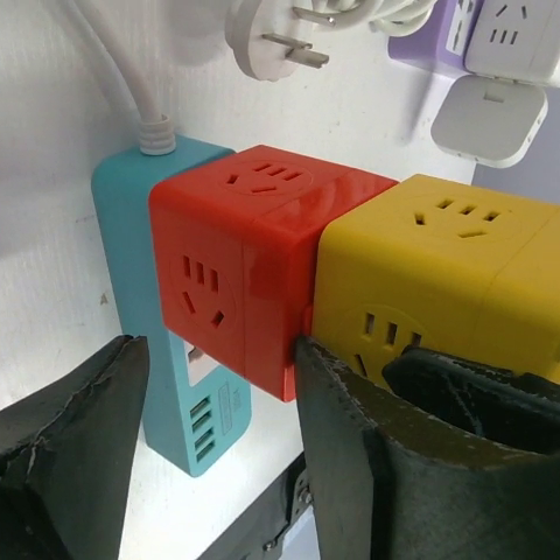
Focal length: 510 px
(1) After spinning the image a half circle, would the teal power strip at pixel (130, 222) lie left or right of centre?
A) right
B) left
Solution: A
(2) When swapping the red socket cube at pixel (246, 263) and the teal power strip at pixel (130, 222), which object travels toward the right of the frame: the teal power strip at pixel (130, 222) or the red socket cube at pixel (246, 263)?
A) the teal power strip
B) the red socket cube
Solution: A
